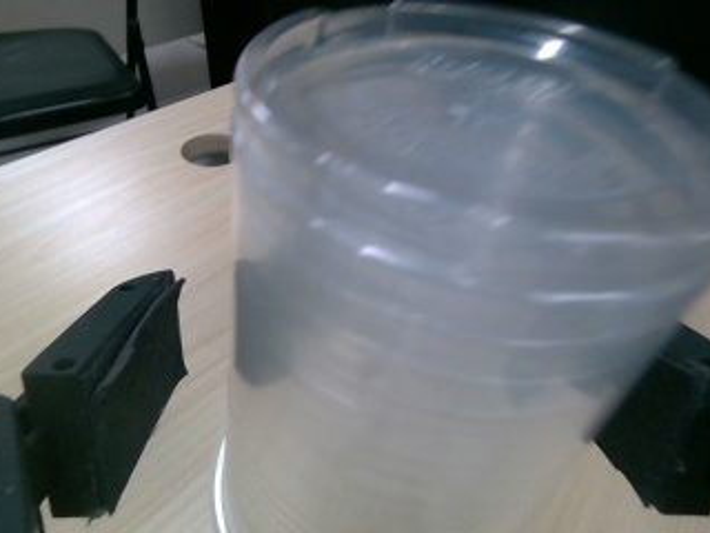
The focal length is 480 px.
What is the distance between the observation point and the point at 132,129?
0.380 meters

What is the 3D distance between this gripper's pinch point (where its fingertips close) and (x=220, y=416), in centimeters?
13.6

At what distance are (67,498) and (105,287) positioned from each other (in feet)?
0.731

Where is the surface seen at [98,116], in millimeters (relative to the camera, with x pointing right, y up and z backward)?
(-509, 298, -907)

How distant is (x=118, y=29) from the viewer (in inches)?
49.66

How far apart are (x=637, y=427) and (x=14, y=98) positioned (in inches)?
40.93

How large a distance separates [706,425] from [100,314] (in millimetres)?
90

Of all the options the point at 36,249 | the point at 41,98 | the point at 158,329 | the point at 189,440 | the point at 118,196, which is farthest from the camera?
the point at 41,98

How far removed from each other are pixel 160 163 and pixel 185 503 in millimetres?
251

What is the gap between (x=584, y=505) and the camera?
213 mm

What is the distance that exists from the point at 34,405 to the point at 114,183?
12.08 inches

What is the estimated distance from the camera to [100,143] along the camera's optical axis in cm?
36.1

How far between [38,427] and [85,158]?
342 mm

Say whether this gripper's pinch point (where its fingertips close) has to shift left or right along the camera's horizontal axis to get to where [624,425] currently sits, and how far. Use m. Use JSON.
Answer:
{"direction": "right", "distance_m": 0.042}

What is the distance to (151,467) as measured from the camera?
0.195m

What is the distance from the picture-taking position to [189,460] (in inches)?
7.86

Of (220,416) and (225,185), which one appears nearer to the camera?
(220,416)

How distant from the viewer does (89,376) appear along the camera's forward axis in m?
0.061

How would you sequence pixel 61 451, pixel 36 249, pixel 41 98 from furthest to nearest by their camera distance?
pixel 41 98 → pixel 36 249 → pixel 61 451

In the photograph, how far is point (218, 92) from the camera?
443mm

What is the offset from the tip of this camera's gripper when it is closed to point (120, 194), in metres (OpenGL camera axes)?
(-0.163, 0.057, -0.207)

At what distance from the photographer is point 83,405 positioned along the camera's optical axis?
0.196 feet

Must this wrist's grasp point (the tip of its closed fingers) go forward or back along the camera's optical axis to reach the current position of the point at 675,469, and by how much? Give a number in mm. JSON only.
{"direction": "back", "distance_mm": 43}

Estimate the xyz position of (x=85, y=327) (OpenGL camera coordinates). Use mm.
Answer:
(-42, -9, -70)

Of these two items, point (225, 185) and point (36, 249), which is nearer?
point (36, 249)

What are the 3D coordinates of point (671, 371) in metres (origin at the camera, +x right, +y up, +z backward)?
(0.044, -0.015, -0.072)

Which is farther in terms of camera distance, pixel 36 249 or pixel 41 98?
pixel 41 98
